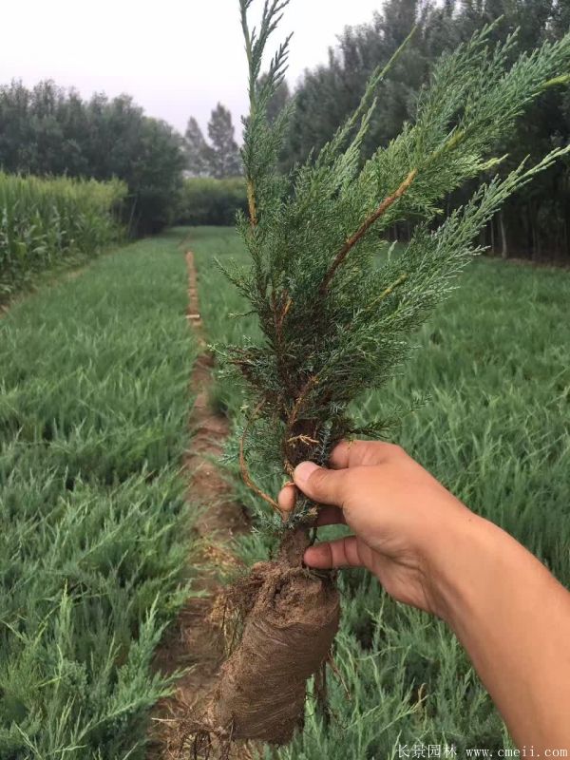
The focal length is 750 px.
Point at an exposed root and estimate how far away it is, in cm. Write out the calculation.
Location: (272, 654)
Edges: (218, 750), (306, 538)
Apparent size = sqrt((306 - 218)^2 + (750 - 538)^2) = 230 px
Real size ≈ 17.1 cm
Distance from the camera = focal length * real size / apparent size = 750 * 17.1 / 230 = 55.8 cm
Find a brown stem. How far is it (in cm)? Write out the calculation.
Location: (366, 228)
Edges: (320, 293), (416, 169)
Apparent size = sqrt((416 - 320)^2 + (293 - 169)^2) = 157 px
Real size ≈ 10.3 cm
Distance from the camera = focal length * real size / apparent size = 750 * 10.3 / 157 = 49.2 cm
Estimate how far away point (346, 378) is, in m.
0.55
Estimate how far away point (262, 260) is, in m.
0.51
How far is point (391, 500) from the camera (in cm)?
51.6
